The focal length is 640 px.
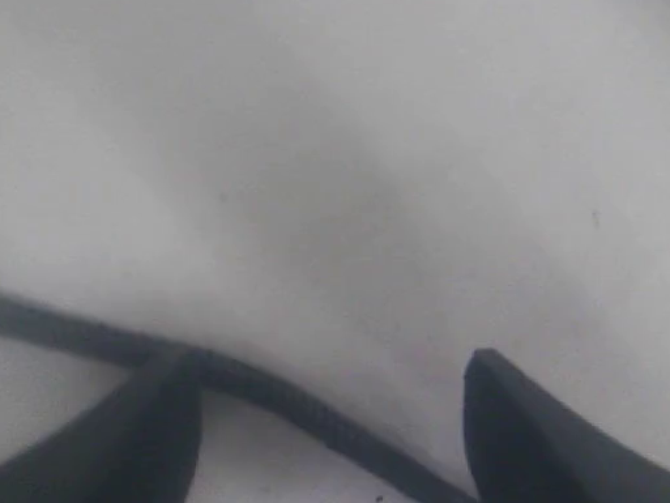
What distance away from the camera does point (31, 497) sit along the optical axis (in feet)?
0.221

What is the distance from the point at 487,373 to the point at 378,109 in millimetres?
60

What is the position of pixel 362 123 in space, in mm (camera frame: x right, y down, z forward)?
(6, -27, 135)

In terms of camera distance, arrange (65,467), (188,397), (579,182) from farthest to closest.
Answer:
(579,182)
(188,397)
(65,467)

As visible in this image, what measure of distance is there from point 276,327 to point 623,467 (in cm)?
7.3

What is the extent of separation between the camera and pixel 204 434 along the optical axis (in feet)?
0.434

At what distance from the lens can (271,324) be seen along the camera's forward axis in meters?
0.133

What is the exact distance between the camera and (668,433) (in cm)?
15.0

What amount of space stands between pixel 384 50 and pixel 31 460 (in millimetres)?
100

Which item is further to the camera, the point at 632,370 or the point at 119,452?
the point at 632,370

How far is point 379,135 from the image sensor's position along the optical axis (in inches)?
5.32

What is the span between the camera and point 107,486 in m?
0.075

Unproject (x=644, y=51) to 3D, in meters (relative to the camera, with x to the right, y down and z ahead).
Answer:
(0.070, -0.045, 0.145)

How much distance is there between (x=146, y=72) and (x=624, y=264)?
11.1 cm

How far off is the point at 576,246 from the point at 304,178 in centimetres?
6.3

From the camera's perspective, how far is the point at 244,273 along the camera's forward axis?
0.432 ft

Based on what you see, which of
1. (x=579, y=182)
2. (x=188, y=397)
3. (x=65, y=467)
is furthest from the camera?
(x=579, y=182)

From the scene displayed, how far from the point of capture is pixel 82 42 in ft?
0.408

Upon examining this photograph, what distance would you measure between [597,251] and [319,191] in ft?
0.211

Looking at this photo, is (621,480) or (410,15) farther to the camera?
(410,15)

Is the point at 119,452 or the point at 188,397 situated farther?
the point at 188,397

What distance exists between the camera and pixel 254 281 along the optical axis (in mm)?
132

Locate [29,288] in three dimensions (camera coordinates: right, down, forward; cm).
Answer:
(-5.9, 0.7, 12.5)
